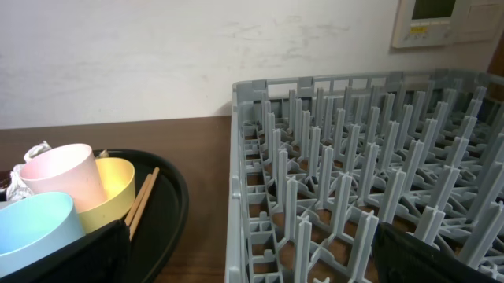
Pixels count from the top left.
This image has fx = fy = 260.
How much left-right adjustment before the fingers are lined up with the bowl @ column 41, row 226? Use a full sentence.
The horizontal offset in the image from the tool tip to the bowl @ column 41, row 226 is 0.212 meters to the left.
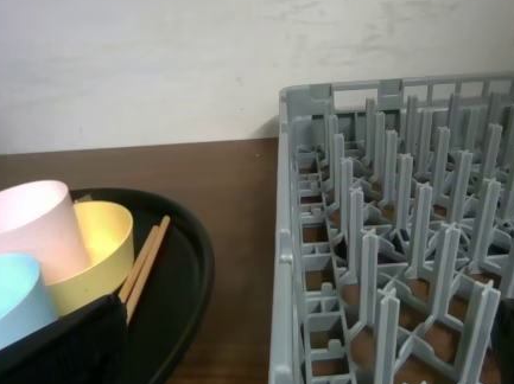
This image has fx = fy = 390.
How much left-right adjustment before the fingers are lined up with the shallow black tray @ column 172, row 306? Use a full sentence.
The horizontal offset in the image from the tool tip to the shallow black tray @ column 172, row 306 is 0.113 meters to the left.
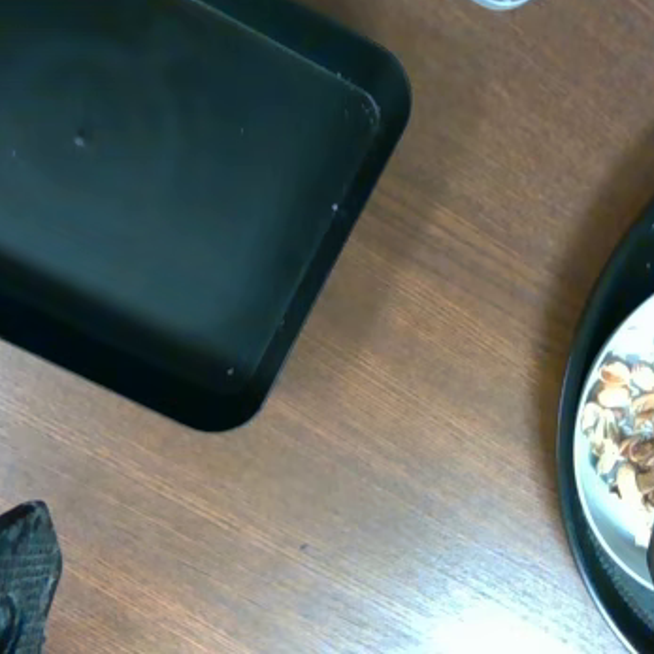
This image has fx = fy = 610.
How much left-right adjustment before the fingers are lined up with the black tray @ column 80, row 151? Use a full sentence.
The horizontal offset in the image from the tool tip to the black tray @ column 80, row 151 is 0.138 meters to the left.
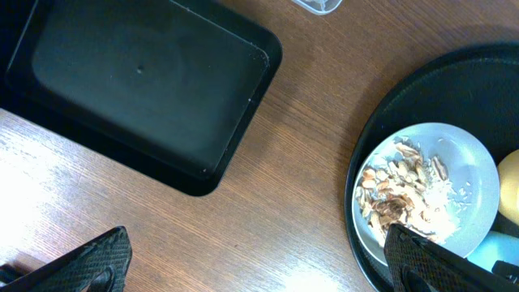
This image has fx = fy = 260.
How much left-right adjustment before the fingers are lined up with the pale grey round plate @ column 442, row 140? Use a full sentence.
The horizontal offset in the image from the tool tip to the pale grey round plate @ column 442, row 140 is 0.226 meters to the right.
